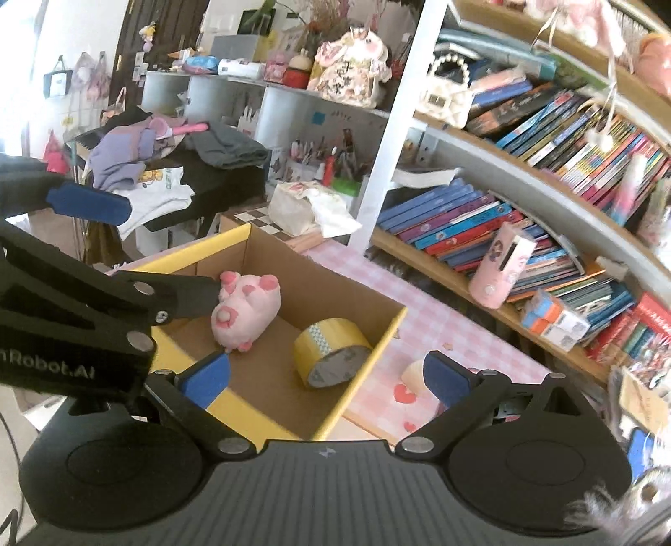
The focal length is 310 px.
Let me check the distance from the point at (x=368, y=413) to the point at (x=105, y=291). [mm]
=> about 349 millimetres
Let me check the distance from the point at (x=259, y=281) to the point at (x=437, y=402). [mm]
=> about 294 millimetres
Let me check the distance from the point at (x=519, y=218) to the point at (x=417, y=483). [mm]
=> about 675 millimetres
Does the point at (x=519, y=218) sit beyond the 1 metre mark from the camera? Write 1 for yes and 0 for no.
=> 0
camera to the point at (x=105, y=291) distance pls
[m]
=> about 0.072 metres
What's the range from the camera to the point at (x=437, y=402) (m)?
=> about 0.396 metres
